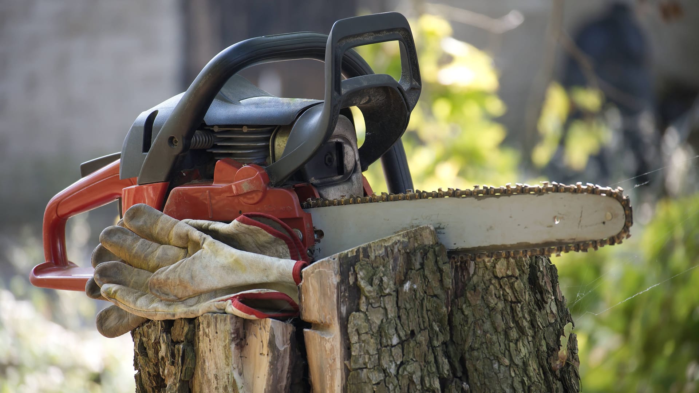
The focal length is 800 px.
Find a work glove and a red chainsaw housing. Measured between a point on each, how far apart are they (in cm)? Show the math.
Work glove: pixel (195, 268), depth ≈ 83.8 cm
Red chainsaw housing: pixel (180, 205), depth ≈ 91.6 cm
Gap in the image plane ≈ 7.2 cm
Depth gap = 91.6 − 83.8 = 7.8 cm
Distance = √(gap in the image plane² + depth gap²) = √(7.2² + 7.8²) = 10.6 cm
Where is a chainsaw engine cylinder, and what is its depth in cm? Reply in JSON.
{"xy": [236, 142], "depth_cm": 92.9}
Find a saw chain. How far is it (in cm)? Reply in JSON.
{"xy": [500, 193], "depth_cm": 80.6}
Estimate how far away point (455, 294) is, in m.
0.867
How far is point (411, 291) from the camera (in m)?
0.821
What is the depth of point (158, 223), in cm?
88.3
